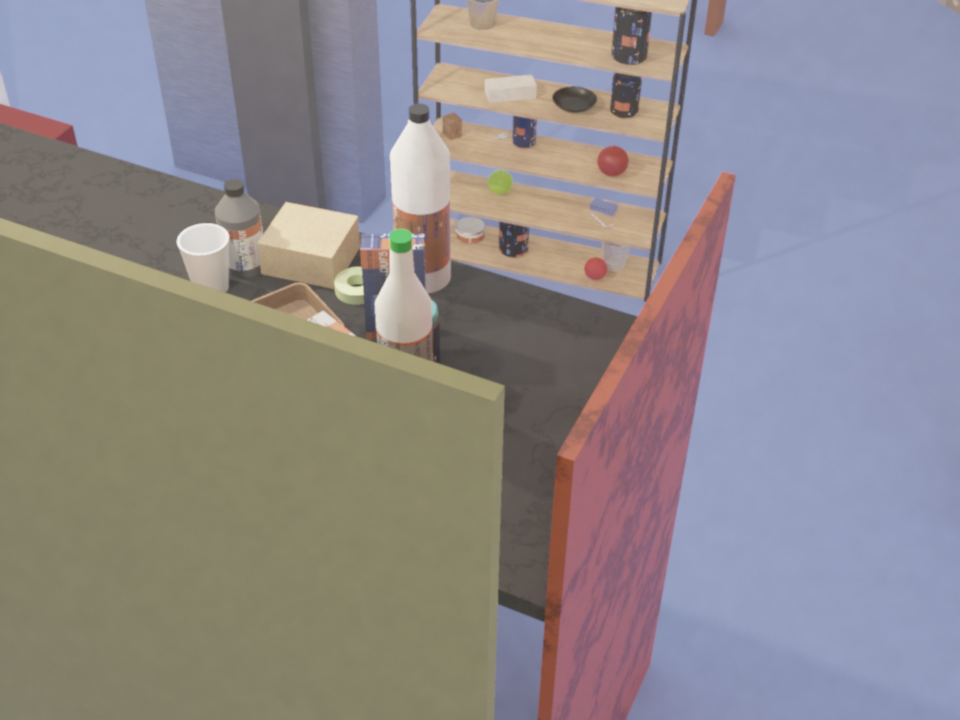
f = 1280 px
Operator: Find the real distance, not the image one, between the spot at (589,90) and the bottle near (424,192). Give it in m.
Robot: 1.40 m
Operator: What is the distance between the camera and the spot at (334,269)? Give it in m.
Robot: 2.01 m
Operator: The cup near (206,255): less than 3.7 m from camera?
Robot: yep
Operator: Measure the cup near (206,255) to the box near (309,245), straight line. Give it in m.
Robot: 0.16 m
